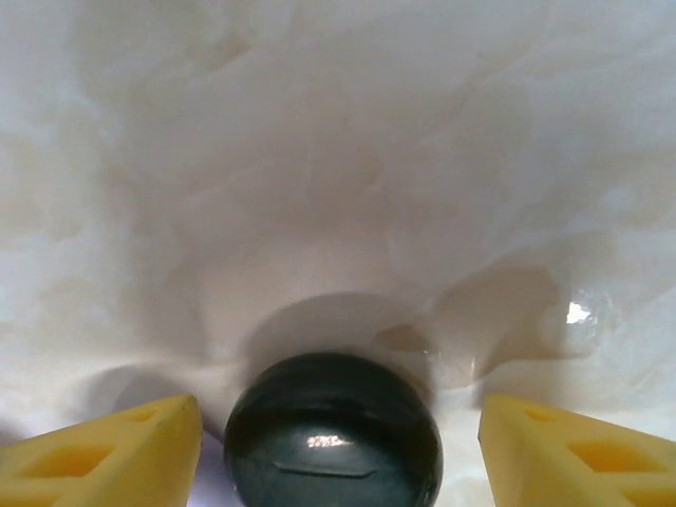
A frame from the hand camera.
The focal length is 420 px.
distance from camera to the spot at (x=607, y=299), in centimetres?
8.5 centimetres
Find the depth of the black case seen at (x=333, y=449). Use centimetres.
8.4 centimetres
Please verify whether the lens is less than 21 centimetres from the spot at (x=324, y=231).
yes
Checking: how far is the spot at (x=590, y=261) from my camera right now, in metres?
0.083 metres
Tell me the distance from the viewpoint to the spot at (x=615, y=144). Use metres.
0.075 metres
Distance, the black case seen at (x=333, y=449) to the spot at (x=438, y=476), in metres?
0.025 metres
